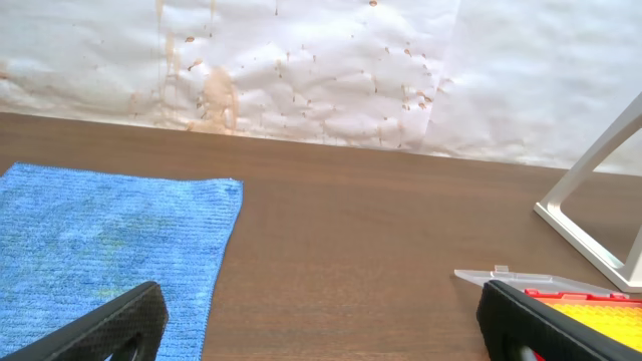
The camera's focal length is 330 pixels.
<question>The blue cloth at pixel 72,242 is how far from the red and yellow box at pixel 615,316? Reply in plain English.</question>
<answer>About 49.0 centimetres apart.</answer>
